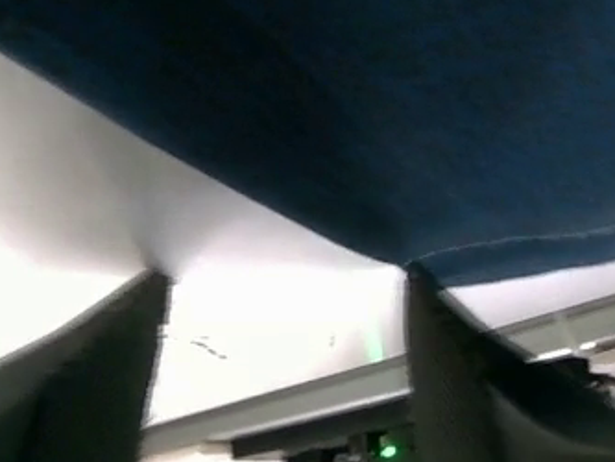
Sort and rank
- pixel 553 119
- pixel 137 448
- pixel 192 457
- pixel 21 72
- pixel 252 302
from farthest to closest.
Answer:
pixel 192 457, pixel 252 302, pixel 137 448, pixel 553 119, pixel 21 72

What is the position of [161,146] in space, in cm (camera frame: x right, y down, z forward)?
(-1.9, -1.1, 9.4)

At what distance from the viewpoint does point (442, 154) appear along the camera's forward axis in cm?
10.4

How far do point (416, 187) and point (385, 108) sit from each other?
0.98 inches

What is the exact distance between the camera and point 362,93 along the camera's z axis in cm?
8.8

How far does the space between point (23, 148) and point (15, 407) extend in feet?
0.111

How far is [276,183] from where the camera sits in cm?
10.6

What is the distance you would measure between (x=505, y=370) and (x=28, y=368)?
6.0cm

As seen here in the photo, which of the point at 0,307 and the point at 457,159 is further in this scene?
the point at 0,307

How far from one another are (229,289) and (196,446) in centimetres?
22.9

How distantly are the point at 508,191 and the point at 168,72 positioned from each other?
63 mm

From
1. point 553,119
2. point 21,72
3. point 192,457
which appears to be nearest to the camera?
point 21,72

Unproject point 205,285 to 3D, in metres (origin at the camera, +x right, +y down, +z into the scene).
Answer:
(-0.022, 0.011, 0.155)

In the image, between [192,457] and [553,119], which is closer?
[553,119]

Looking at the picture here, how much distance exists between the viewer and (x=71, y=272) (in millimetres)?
139

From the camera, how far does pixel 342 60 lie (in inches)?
3.20

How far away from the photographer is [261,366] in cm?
23.9

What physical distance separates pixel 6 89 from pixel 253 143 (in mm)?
31

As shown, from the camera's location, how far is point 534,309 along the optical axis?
0.209m

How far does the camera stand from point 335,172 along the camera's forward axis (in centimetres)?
10.6

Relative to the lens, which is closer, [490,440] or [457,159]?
[490,440]

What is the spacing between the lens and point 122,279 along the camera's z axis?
14.6cm

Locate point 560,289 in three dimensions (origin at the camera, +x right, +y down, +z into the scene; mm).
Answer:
(66, 15, 189)
